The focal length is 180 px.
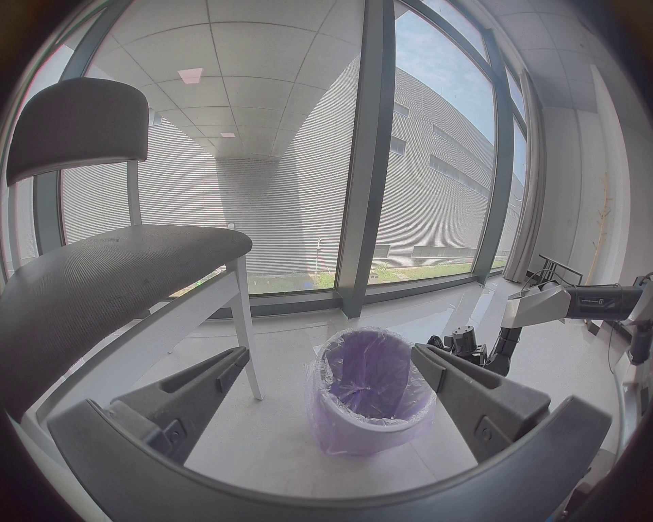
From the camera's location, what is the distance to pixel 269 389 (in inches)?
16.64

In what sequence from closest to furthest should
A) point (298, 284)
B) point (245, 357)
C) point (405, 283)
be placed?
point (245, 357), point (298, 284), point (405, 283)

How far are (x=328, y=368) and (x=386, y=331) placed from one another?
0.17m

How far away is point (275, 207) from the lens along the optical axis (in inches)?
25.98

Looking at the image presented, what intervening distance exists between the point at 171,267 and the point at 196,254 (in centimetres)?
3.4

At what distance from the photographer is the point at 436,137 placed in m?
0.77

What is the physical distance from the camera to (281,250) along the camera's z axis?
2.402 ft

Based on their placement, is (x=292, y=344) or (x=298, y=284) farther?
(x=298, y=284)

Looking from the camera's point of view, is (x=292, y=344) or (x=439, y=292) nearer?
(x=292, y=344)

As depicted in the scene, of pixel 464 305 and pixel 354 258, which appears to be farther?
pixel 464 305

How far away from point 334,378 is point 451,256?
1.34 meters

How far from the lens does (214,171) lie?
52.7 centimetres

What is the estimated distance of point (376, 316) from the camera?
2.648 feet

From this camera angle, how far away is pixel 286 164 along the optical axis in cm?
61.2

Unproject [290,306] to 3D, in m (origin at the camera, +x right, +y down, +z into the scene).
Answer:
(-0.158, 0.191, 0.749)

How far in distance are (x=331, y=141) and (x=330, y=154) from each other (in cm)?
5.5

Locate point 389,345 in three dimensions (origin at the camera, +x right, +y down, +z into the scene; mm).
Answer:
(142, 186, 361)

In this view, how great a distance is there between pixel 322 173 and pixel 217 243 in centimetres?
60.0

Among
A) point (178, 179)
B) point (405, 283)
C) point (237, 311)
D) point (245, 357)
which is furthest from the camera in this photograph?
point (405, 283)

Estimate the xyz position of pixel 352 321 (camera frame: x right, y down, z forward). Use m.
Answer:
(0.120, 0.266, 0.768)

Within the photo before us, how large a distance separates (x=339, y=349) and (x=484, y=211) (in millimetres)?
1743

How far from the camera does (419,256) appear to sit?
104.3cm

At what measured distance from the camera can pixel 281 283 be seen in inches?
30.98
